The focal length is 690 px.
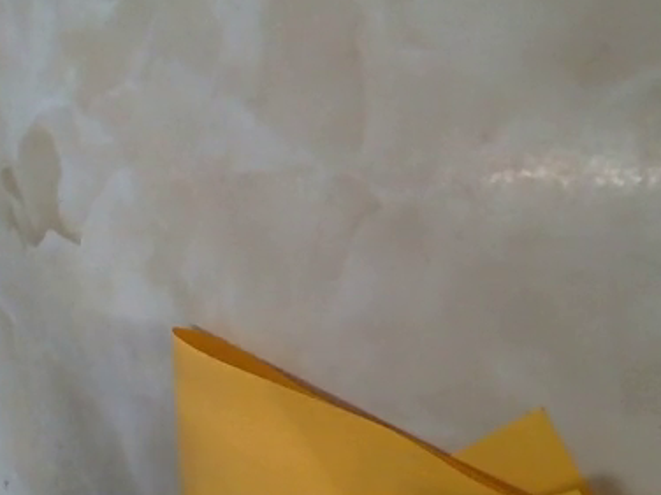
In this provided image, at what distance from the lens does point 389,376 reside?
3.49 inches

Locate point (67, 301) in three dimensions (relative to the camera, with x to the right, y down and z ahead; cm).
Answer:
(-6.2, 1.3, 17.0)

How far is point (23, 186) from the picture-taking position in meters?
0.179

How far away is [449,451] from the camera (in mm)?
82

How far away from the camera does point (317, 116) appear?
0.092 m

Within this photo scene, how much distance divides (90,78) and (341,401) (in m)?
0.084

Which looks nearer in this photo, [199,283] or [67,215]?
[199,283]

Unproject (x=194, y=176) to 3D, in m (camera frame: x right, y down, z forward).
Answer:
(-0.022, -0.011, 0.117)

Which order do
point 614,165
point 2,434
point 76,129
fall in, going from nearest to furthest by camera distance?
point 614,165 → point 76,129 → point 2,434

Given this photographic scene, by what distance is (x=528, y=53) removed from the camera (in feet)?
0.221

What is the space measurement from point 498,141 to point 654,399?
3.0 centimetres

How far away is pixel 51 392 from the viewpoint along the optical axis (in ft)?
0.624

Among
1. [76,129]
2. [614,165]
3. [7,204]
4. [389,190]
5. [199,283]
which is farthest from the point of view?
[7,204]

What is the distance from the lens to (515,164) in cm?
7.0

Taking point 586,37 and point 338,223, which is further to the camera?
point 338,223

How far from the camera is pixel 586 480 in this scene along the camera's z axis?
68 millimetres

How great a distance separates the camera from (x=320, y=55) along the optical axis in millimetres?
90

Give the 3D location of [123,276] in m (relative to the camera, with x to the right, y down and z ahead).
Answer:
(-0.041, 0.006, 0.144)

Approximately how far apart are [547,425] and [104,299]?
10.9 cm

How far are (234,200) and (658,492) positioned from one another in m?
0.073

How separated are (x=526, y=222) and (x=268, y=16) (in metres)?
0.048

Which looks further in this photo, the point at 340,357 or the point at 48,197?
the point at 48,197
